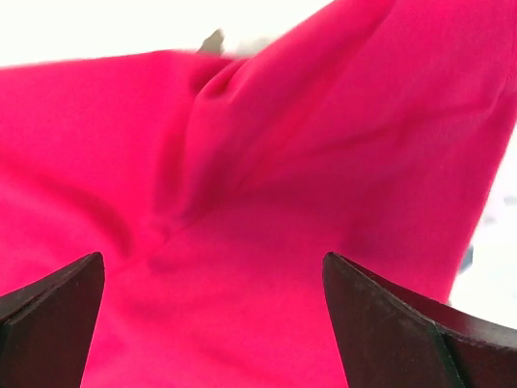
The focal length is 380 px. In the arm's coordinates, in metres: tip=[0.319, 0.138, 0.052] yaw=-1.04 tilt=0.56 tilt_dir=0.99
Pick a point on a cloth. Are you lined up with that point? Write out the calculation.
Cloth: pixel (213, 173)
Spot straight below the gripper: (231, 230)
Offset right in the image ≈ -0.007 m
Offset up in the image ≈ 0.027 m
Image right, in the arm's axes = (cos(yaw), sin(yaw)) = (cos(-1.04), sin(-1.04)) = (0.506, -0.862)
Image up, in the arm's axes = (-sin(yaw), cos(yaw)) = (0.862, 0.506)
Move = offset right × image right + offset up × image up = -0.007 × (0.506, -0.862) + 0.027 × (0.862, 0.506) = (0.020, 0.020) m
Target = tip + move = (0.319, 0.138) + (0.020, 0.020) = (0.339, 0.158) m
Length of the move = √(0.020² + 0.020²) = 0.028 m
Lined up (within 0.02 m)? 0.028 ≥ 0.02, so no
